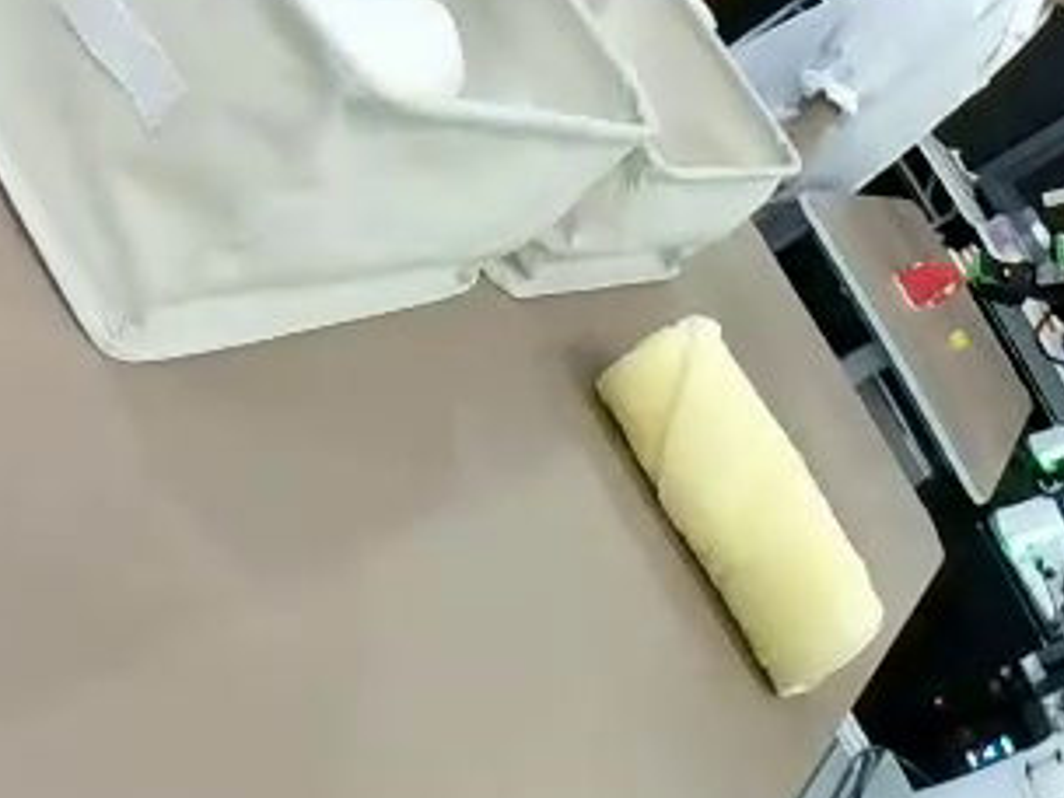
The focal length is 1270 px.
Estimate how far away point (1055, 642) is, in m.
2.113
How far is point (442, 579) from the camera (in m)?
0.516
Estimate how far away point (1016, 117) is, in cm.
417.8
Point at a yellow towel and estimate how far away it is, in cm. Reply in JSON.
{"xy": [708, 442], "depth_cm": 68.5}
